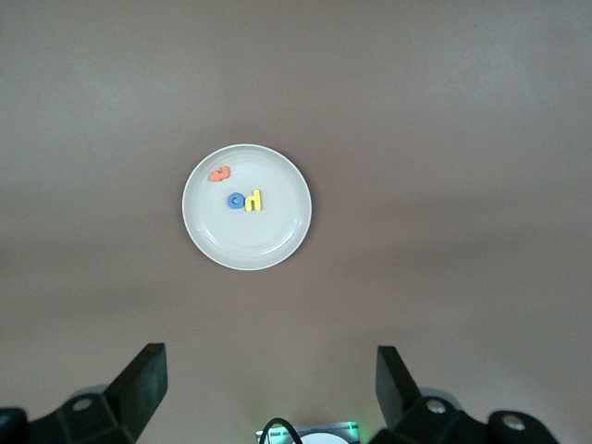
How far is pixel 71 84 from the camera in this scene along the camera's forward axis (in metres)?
0.523

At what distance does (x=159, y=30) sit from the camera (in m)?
0.508

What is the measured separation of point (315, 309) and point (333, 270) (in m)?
0.078

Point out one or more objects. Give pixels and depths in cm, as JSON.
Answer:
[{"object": "beige plate", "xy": [278, 246], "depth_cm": 58.5}]

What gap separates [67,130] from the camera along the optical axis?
53.8 cm

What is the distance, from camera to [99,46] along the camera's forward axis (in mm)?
511

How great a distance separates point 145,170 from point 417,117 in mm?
429

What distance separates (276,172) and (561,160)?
1.496 ft

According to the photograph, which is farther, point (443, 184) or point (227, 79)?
point (443, 184)

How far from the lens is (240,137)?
547 millimetres

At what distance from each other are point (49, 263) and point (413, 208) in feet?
1.993

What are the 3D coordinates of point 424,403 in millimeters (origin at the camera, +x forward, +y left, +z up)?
(106, -37, -54)

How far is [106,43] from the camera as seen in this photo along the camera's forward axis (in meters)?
0.510

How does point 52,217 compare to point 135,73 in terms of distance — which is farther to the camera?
point 52,217

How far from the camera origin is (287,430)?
0.683m

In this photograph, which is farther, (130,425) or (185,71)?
(185,71)

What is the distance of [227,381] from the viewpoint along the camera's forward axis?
0.655 meters

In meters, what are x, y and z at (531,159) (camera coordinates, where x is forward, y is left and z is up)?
(0.566, -0.372, 0.102)
